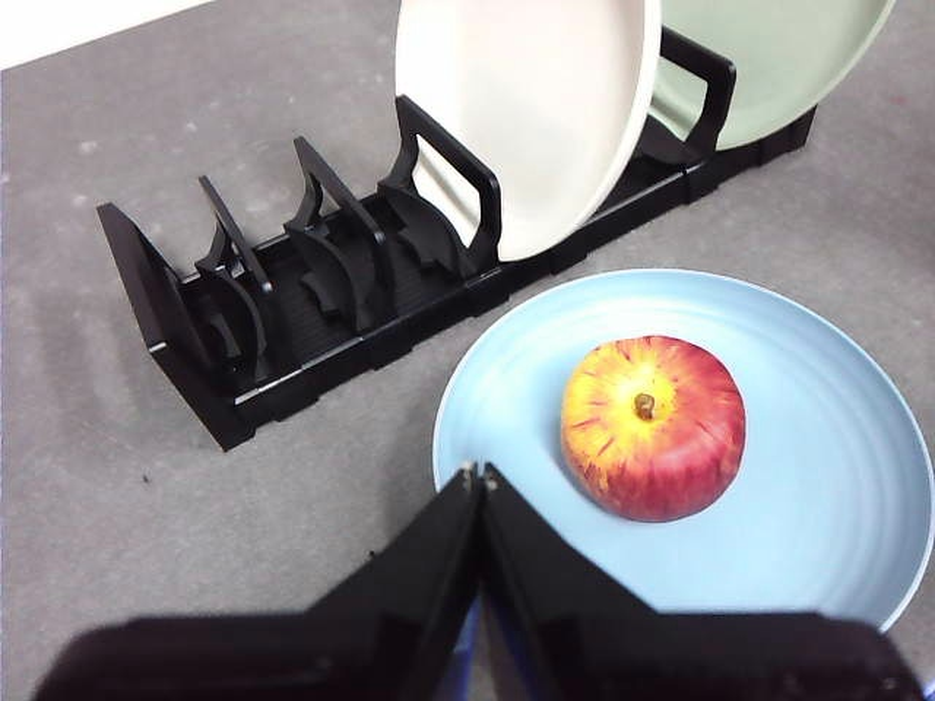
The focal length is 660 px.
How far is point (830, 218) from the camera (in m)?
0.392
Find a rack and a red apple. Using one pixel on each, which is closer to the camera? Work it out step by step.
Rack: at (273, 322), depth ≈ 30.6 cm
Red apple: at (653, 422), depth ≈ 24.4 cm
Compare the depths: 24.4 < 30.6
Answer: red apple
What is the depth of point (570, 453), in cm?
26.3
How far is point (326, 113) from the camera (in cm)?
52.1
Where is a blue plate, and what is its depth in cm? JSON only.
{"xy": [820, 526], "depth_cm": 27.1}
